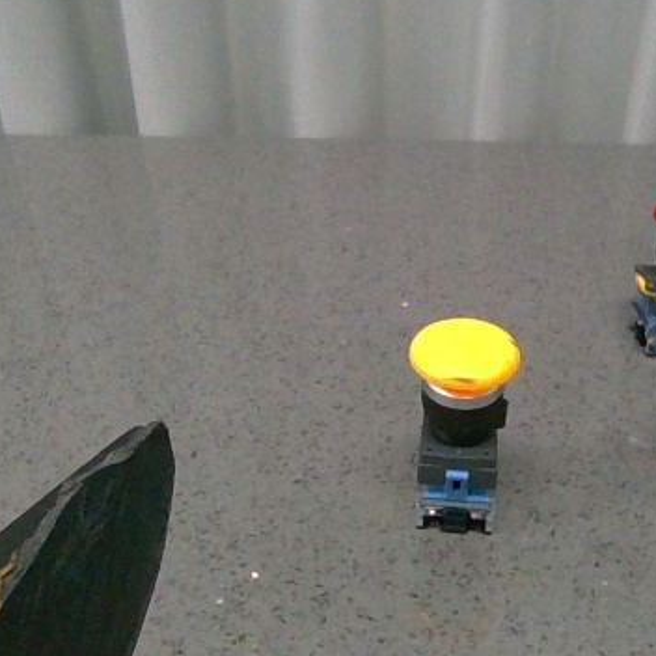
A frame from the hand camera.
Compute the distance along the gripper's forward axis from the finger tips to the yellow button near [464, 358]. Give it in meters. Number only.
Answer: 0.133
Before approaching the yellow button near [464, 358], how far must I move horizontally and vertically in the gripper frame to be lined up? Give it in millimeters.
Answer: 14 right, 82 down
